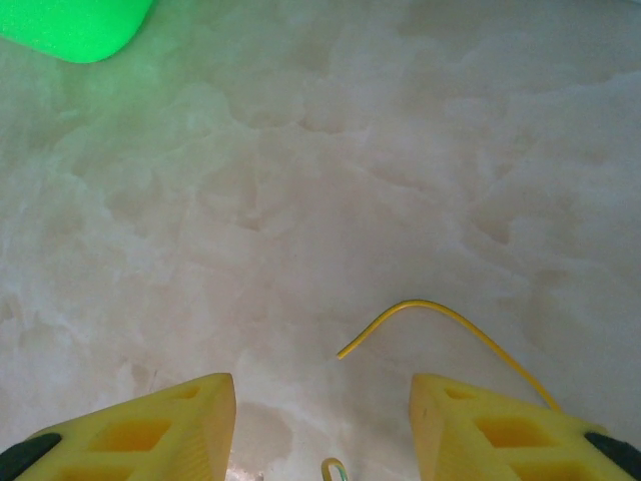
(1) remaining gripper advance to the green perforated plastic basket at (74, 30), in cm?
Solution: Approximately 13.2 centimeters.
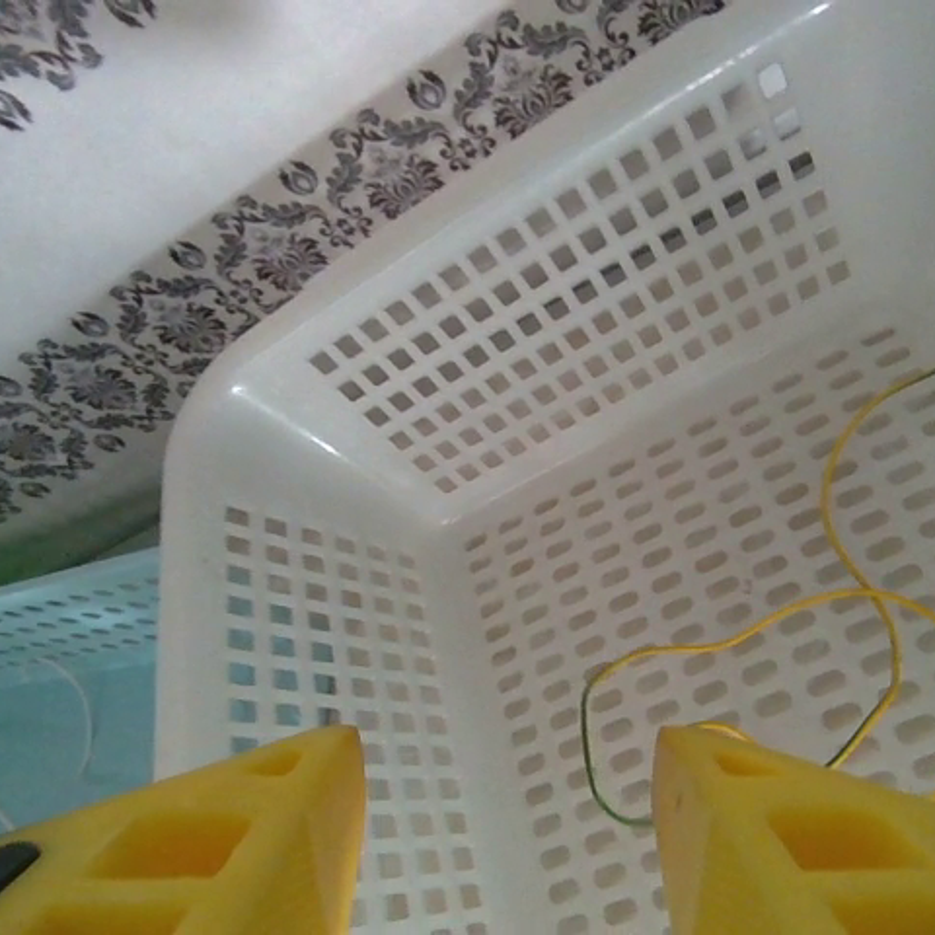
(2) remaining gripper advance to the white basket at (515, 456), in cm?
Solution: Approximately 19.5 centimeters.
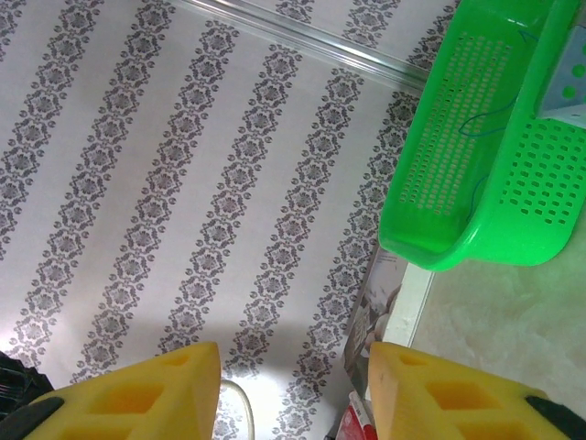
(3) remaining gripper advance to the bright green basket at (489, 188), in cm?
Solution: Approximately 16.6 centimeters.
